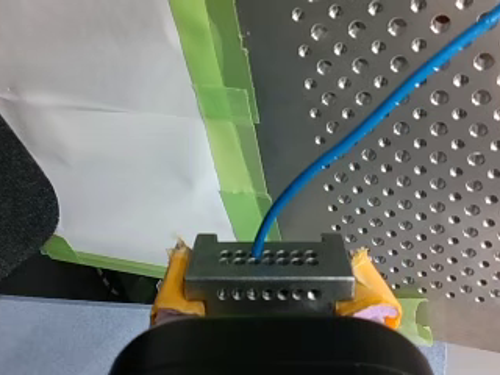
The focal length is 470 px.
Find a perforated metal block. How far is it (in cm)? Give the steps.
Pixel: (292, 282)
Opposite edges: (186, 275), (352, 275)
Size in the image = 352 - 186 = 166 px
Actual size: about 4.1 cm
Distance = focal length * actual size / size in the image = 470 * 4.1 / 166 = 11.6 cm
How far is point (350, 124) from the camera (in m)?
0.284
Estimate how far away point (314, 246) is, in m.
0.127
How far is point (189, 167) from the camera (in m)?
0.370
